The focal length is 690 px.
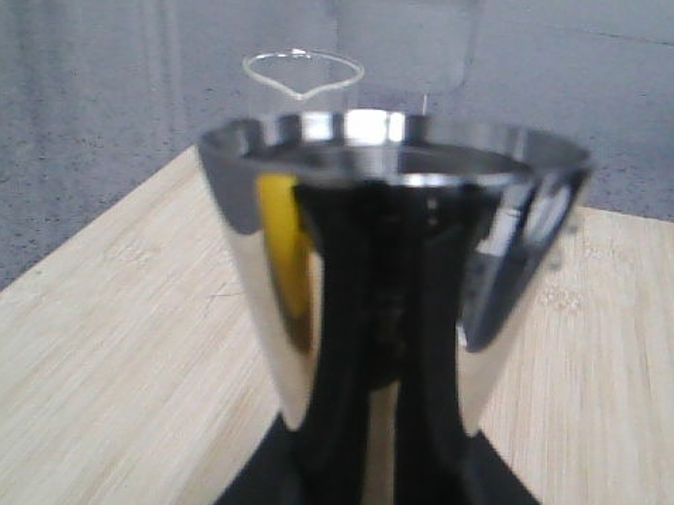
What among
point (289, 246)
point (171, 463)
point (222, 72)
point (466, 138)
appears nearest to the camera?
point (289, 246)

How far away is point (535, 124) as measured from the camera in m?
0.475

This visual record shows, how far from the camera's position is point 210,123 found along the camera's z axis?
43.9cm

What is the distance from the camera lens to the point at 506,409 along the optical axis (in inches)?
8.25

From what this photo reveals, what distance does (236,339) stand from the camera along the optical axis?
0.766 ft

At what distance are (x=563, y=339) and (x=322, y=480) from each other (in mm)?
178

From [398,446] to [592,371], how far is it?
0.558ft

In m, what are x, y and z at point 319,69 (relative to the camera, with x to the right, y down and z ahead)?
(-0.008, -0.080, 0.307)

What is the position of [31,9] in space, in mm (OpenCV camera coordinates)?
(-266, -213, 631)

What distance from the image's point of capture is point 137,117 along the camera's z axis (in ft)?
1.439

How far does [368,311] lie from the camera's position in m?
0.067

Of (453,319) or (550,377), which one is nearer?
(453,319)

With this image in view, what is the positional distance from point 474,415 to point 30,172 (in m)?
0.336

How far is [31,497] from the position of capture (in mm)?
179

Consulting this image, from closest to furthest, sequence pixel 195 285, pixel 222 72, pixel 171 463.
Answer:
pixel 171 463
pixel 195 285
pixel 222 72

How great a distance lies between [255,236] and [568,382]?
17.8 centimetres

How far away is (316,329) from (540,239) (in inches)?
1.89

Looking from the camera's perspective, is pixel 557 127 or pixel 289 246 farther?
pixel 557 127

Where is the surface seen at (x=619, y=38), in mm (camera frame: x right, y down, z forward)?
(289, -218, 700)

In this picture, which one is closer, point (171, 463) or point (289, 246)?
point (289, 246)

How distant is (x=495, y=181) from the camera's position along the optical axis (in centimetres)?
6.2

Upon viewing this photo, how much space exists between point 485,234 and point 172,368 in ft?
0.569

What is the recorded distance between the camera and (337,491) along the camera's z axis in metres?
0.081
